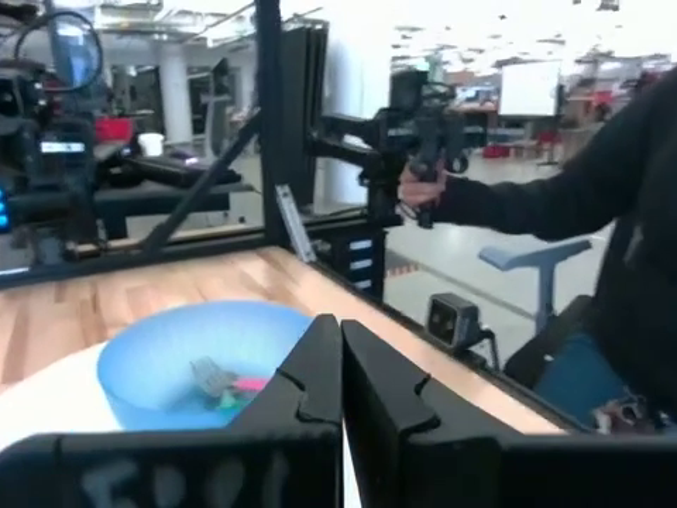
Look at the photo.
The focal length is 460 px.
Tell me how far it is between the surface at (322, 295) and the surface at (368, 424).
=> ~43.9 centimetres
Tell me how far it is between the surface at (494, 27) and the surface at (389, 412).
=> ~332.4 centimetres
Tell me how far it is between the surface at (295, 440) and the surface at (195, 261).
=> ~58.7 centimetres
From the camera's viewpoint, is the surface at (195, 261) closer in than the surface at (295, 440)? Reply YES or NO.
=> NO
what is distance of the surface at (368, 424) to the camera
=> ~7.7 centimetres
